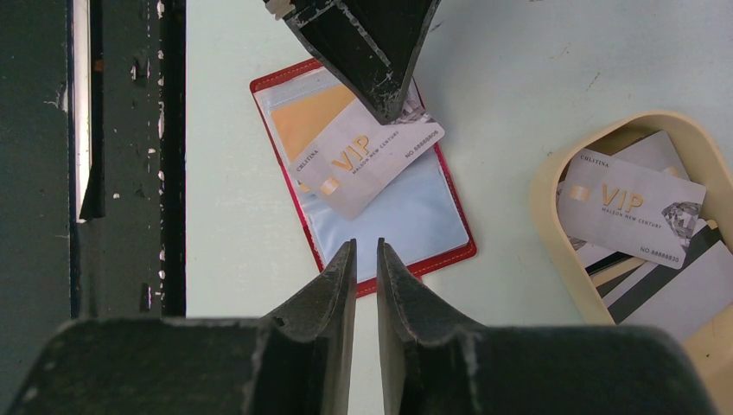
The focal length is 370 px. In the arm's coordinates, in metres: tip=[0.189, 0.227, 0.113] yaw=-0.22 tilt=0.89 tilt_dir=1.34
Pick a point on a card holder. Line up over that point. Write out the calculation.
Card holder: pixel (413, 215)
Where the gripper would land: (364, 233)
Gap right in the picture ≈ 0.032 m
Gap up in the picture ≈ 0.012 m
Picture right, in the arm's axes = (cos(yaw), sin(yaw)) = (cos(-0.22), sin(-0.22)) = (0.976, -0.218)
Picture up, in the arm's axes = (-sin(yaw), cos(yaw)) = (0.218, 0.976)
Move = gap right × picture right + gap up × picture up = 0.032 × (0.976, -0.218) + 0.012 × (0.218, 0.976) = (0.034, 0.005) m
New position = tip + move = (0.189, 0.227) + (0.034, 0.005) = (0.223, 0.232) m
Length of the move = √(0.034² + 0.005²) = 0.034 m
Lined up before moving (within 0.02 m)? 0.034 ≥ 0.02, so no
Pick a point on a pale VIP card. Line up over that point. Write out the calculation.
Pale VIP card: pixel (627, 205)
Where the gripper would land: (364, 233)
Gap right in the picture ≈ 0.159 m
Gap up in the picture ≈ 0.018 m
Picture right, in the arm's axes = (cos(yaw), sin(yaw)) = (cos(-0.22), sin(-0.22)) = (0.976, -0.218)
Picture up, in the arm's axes = (-sin(yaw), cos(yaw)) = (0.218, 0.976)
Move = gap right × picture right + gap up × picture up = 0.159 × (0.976, -0.218) + 0.018 × (0.218, 0.976) = (0.159, -0.017) m
New position = tip + move = (0.189, 0.227) + (0.159, -0.017) = (0.348, 0.210) m
Length of the move = √(0.159² + (-0.017)²) = 0.160 m
Lined up before moving (within 0.02 m)? 0.160 ≥ 0.02, so no
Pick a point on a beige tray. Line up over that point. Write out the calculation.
Beige tray: pixel (709, 346)
Where the gripper would land: (364, 233)
Gap right in the picture ≈ 0.234 m
Gap up in the picture ≈ -0.078 m
Picture right, in the arm's axes = (cos(yaw), sin(yaw)) = (cos(-0.22), sin(-0.22)) = (0.976, -0.218)
Picture up, in the arm's axes = (-sin(yaw), cos(yaw)) = (0.218, 0.976)
Move = gap right × picture right + gap up × picture up = 0.234 × (0.976, -0.218) + (-0.078) × (0.218, 0.976) = (0.211, -0.127) m
New position = tip + move = (0.189, 0.227) + (0.211, -0.127) = (0.400, 0.100) m
Length of the move = √(0.211² + (-0.127)²) = 0.246 m
Lined up before moving (within 0.02 m)? 0.246 ≥ 0.02, so no
